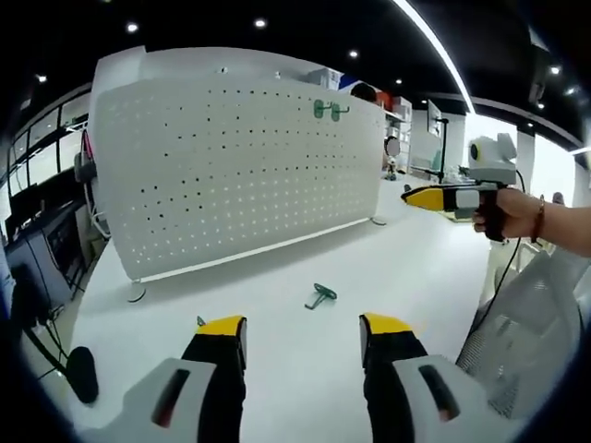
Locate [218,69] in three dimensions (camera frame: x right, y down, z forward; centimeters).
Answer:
(-90.8, -173.7, 150.2)

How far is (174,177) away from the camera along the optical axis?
27.5 centimetres

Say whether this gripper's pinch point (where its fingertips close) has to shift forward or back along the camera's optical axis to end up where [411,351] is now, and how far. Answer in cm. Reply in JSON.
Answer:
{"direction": "back", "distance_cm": 6.2}

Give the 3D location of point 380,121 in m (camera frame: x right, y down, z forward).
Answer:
(0.247, -0.320, 0.499)

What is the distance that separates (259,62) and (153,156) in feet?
10.05

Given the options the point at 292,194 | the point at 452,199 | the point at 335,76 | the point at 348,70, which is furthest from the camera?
the point at 348,70

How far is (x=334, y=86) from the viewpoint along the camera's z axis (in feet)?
8.06

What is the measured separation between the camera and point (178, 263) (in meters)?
0.33

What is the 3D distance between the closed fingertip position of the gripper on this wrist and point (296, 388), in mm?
138

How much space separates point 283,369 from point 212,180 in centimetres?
31.5

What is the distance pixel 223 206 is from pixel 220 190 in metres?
0.03

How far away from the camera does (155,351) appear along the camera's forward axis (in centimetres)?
17.2

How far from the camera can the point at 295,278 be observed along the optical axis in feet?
1.16

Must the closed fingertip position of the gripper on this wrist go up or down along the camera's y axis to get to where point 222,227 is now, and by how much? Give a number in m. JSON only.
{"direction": "up", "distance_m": 0.048}

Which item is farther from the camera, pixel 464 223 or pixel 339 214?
pixel 464 223

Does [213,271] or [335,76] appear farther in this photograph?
[335,76]

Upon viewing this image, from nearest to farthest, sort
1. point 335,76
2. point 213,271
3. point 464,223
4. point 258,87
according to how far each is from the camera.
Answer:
1. point 258,87
2. point 213,271
3. point 464,223
4. point 335,76

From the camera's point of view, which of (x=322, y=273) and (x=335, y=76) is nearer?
(x=322, y=273)

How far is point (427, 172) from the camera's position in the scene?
1.78m

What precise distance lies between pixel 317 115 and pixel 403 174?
1.83 meters

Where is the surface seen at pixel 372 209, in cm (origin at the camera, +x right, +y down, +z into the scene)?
(24.3, -5.7, 62.3)

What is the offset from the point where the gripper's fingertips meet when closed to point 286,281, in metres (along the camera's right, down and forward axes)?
(-0.022, 0.050, 0.218)

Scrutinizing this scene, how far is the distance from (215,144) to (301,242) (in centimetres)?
29.8

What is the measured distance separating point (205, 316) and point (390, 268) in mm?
365

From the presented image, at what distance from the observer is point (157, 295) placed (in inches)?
10.63

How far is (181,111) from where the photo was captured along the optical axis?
236mm

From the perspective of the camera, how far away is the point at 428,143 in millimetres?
3938
